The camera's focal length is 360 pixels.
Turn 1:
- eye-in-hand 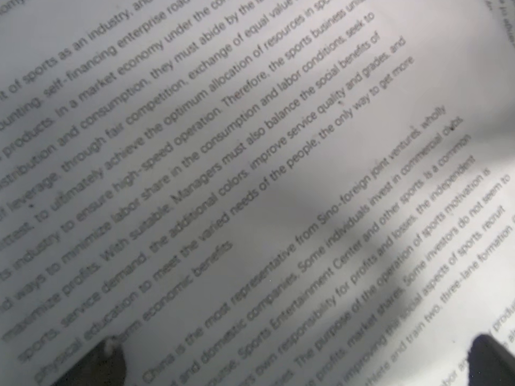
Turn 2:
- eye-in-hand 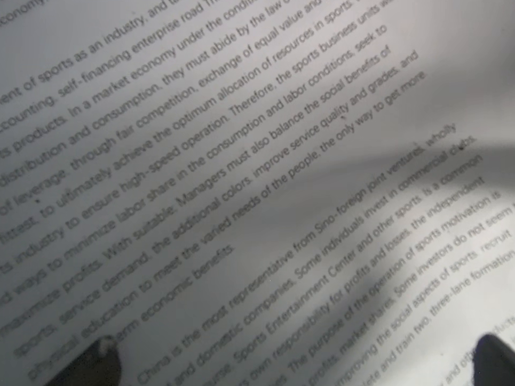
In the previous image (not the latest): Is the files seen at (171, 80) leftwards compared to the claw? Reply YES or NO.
YES
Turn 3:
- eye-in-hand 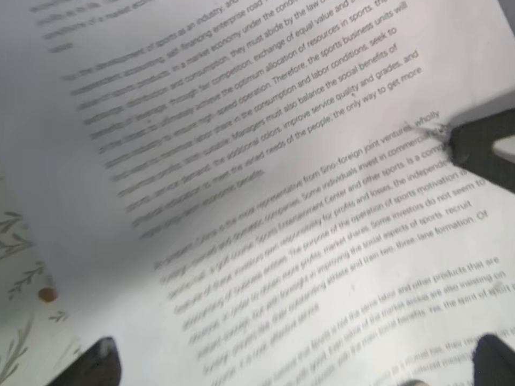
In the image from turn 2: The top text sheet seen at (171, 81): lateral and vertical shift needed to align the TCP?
left: 0.038 meters; up: 0.055 meters
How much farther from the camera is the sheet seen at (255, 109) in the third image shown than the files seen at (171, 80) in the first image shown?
0.057 meters
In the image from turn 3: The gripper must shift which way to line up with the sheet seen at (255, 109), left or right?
left
